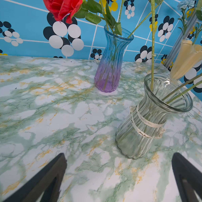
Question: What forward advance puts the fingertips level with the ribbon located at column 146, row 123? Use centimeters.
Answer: Roughly 12.8 cm.

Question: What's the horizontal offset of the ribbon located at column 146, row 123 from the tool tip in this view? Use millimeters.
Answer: Roughly 63 mm to the right for the ribbon located at column 146, row 123.

